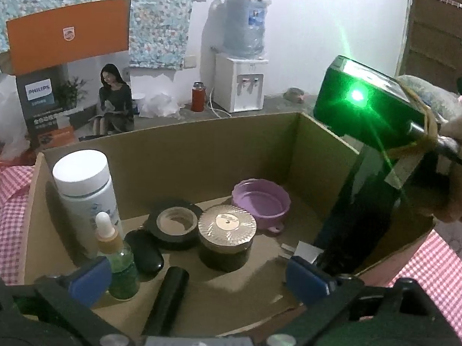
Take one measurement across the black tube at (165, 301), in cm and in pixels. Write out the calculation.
Real size ≈ 2.3 cm
Opposite edges: (155, 298), (180, 307)
Size in the image = √((180 − 155)² + (307 − 298)²) = 27 px
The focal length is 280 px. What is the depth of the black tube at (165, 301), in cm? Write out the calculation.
Distance = focal length × real size / size in the image = 280 × 2.3 / 27 = 23.9 cm
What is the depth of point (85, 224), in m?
0.25
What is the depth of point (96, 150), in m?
0.27
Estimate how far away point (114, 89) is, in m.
1.01
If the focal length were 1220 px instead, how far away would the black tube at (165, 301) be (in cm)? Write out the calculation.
Distance = focal length × real size / size in the image = 1220 × 2.3 / 27 = 103.9 cm
